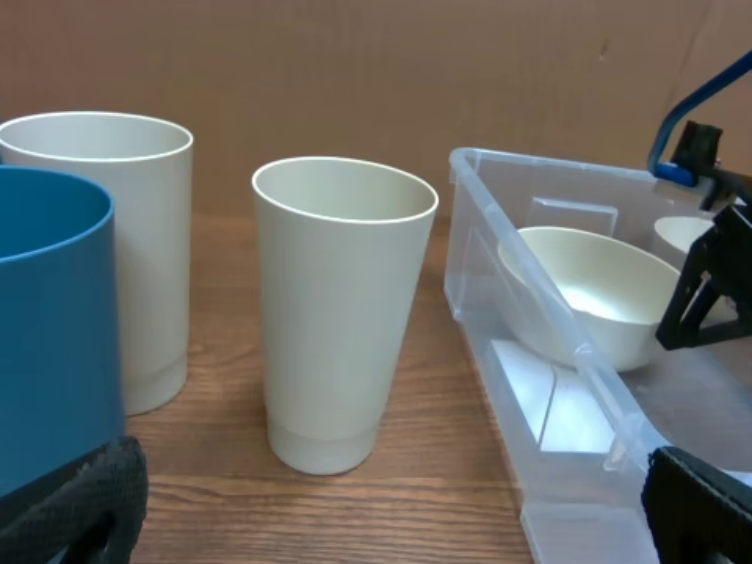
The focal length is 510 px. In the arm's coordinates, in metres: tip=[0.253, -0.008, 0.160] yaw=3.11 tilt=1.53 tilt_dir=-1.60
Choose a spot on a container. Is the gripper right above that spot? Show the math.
Container: at (748, 408)
Where the gripper would land: below the picture
Error right in the picture: about 0.312 m
Error up in the picture: about 0.247 m
Picture right, in the arm's axes = (cos(yaw), sin(yaw)) = (cos(3.11), sin(3.11)) = (-1.000, 0.032)
Picture up, in the arm's axes = (-sin(yaw), cos(yaw)) = (-0.032, -1.000)
Move = error right * picture right + error up * picture up = 0.312 * (-1.000, 0.032) + 0.247 * (-0.032, -1.000) = (-0.320, -0.237) m
Goal = tip + move = (0.253, -0.008) + (-0.320, -0.237) = (-0.067, -0.245) m
Distance to move = sqrt((-0.320)^2 + (-0.237)^2) = 0.398 m
Lined up (within 0.02 m)? 0.398 >= 0.02, so no
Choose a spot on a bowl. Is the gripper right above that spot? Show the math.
Bowl: at (614, 282)
Where the gripper would land: below the picture
Error right in the picture: about 0.224 m
Error up in the picture: about 0.357 m
Picture right, in the arm's axes = (cos(yaw), sin(yaw)) = (cos(3.11), sin(3.11)) = (-1.000, 0.032)
Picture up, in the arm's axes = (-sin(yaw), cos(yaw)) = (-0.032, -1.000)
Move = error right * picture right + error up * picture up = 0.224 * (-1.000, 0.032) + 0.357 * (-0.032, -1.000) = (-0.235, -0.350) m
Goal = tip + move = (0.253, -0.008) + (-0.235, -0.350) = (0.018, -0.358) m
Distance to move = sqrt((-0.235)^2 + (-0.350)^2) = 0.422 m
Lined up (within 0.02 m)? 0.422 >= 0.02, so no
